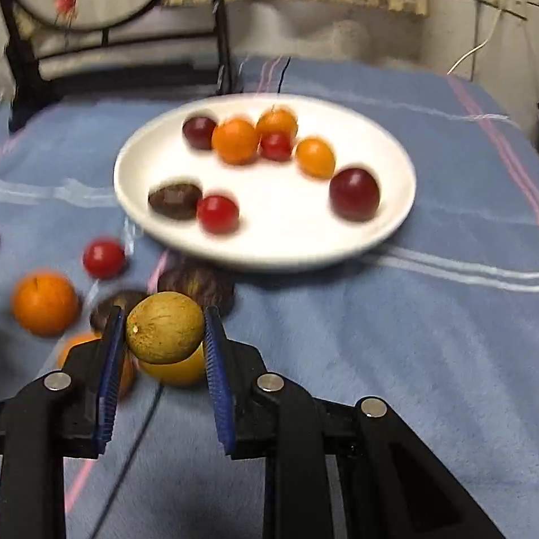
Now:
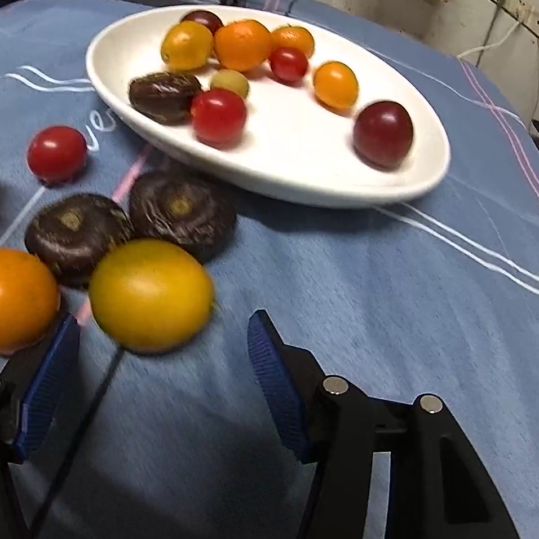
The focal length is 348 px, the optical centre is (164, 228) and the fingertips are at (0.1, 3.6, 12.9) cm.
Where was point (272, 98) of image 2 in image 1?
[263, 181]
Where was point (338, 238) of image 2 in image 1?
[318, 289]
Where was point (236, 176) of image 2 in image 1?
[228, 261]
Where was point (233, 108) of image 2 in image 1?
[225, 208]
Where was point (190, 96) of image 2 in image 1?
[195, 200]
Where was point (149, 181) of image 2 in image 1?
[171, 273]
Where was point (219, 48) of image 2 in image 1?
[216, 147]
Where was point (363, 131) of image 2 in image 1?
[337, 196]
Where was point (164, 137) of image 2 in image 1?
[177, 241]
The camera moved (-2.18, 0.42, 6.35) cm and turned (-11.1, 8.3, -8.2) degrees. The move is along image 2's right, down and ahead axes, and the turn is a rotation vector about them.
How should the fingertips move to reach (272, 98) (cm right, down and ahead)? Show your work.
Match in image 1: (263, 181)
Lens distortion: too large to triangulate
Estimated depth ≈ 22.6 cm
Right of the camera ≈ 7.6 cm
Down from the camera ≈ -9.2 cm
Offset = (right, down, depth) − fingertips = (7.6, -9.2, 22.6) − (0.1, 3.6, 12.9) = (7.5, -12.8, 9.7) cm
Is that point where the fingertips would close? no
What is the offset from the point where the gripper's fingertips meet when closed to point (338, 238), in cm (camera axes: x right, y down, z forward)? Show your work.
Match in image 1: (318, 289)
Lens distortion: significant, but it mostly cancels in the depth
Corrected for the turn = (318, 289) rotated by (11.1, -8.3, 8.2) degrees = (254, 236)
Disparity in x = 254 − 338 = -84 px
Pixels from centre = 254 − 164 = 90 px
Depth = (focal length × move right − pixels from centre × move ahead) ÷ disparity = (348 × (-2.18) − 90 × 6.35) ÷ (-84) = (-758.64 − 571.5) ÷ (-84) = -1330.14 ÷ (-84) = 15.8 cm
Right of the camera ≈ 8.6 cm
Down from the camera ≈ 0.5 cm
Offset = (right, down, depth) − fingertips = (8.6, 0.5, 15.8) − (0.1, 3.6, 12.9) = (8.5, -3.1, 2.9) cm
Is that point where the fingertips would close? no
